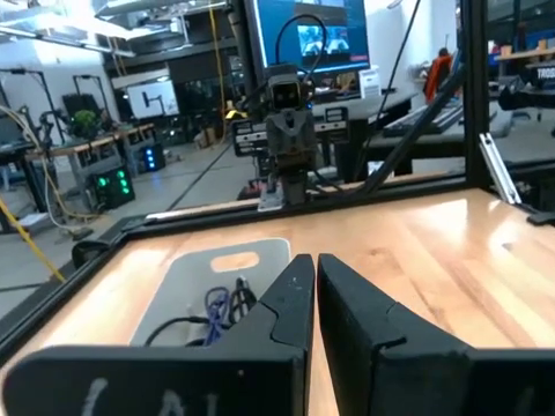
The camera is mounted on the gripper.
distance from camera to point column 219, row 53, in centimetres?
roughly 517 centimetres
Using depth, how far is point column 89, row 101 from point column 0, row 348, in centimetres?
roughly 515 centimetres
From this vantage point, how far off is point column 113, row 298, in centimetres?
roughly 55 centimetres
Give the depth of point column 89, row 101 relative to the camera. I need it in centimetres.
roughly 486 centimetres
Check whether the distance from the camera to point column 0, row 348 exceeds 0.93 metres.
no
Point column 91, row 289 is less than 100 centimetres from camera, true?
yes
